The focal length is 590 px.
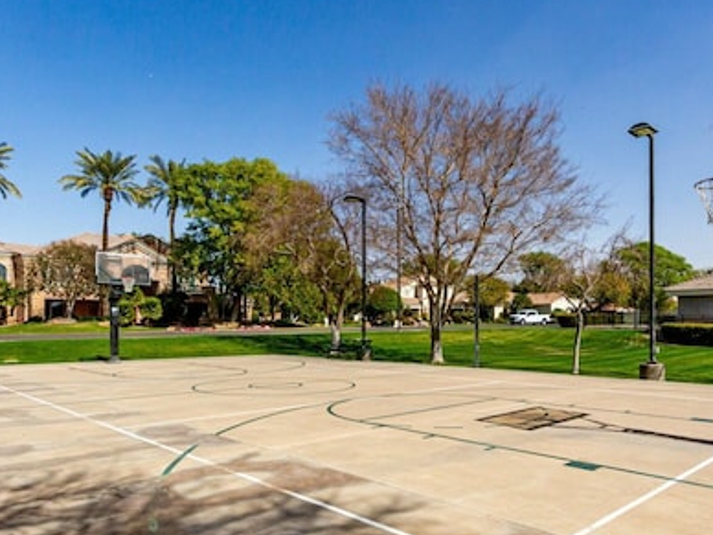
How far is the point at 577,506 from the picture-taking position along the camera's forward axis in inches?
239

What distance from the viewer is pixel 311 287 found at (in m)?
57.3

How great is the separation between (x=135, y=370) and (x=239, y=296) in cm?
3861

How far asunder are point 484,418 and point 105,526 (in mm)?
7842

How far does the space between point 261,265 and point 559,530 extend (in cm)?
4793

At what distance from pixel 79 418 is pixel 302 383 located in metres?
7.25

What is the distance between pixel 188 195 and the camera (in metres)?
57.2

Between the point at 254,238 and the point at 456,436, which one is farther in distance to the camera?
the point at 254,238

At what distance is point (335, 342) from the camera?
3106 centimetres

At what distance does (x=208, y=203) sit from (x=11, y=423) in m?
46.5

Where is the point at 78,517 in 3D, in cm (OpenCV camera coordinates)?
(-283, 255, 592)

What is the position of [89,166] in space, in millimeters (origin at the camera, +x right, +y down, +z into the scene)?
(-23053, -8603, 52370)

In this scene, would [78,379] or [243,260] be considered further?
[243,260]

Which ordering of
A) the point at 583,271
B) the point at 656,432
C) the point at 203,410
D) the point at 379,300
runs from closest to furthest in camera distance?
1. the point at 656,432
2. the point at 203,410
3. the point at 583,271
4. the point at 379,300

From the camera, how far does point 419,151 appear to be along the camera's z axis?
81.1 ft

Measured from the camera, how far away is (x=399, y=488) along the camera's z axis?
6.82 metres

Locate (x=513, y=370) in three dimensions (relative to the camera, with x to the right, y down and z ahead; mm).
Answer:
(6226, 4094, 22863)

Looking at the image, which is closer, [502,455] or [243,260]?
[502,455]

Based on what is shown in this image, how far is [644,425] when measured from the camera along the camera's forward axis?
1064cm

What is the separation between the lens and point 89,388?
17.1 meters

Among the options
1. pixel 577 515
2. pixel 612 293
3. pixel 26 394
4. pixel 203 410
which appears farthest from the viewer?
pixel 612 293

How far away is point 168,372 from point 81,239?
177 feet

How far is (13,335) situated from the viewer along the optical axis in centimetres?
4177
